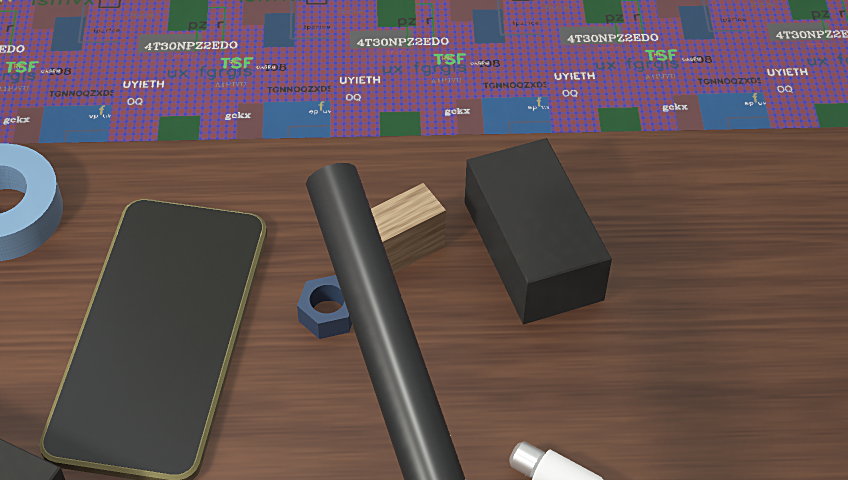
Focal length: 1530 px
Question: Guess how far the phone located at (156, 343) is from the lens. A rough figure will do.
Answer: 72cm.

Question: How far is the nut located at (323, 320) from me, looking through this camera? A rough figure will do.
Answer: 73cm.

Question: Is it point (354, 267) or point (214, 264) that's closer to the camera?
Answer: Point (354, 267).

